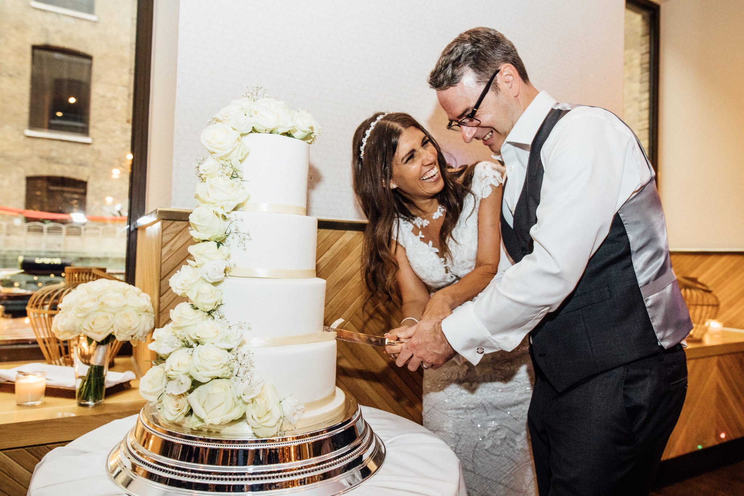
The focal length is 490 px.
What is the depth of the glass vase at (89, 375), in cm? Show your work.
Edge pixels: (86, 336), (79, 405)
Actual size ≈ 30.5 cm
Apparent size = √((86 - 79)² + (405 - 336)²) = 69 px
Depth = focal length × actual size / apparent size = 490 × 30.5 / 69 = 216.6 cm
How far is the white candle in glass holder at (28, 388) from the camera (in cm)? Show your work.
Edge pixels: (30, 371), (30, 405)
Actual size ≈ 14.6 cm
Apparent size = 405 - 371 = 34 px
Depth = focal length × actual size / apparent size = 490 × 14.6 / 34 = 210.4 cm
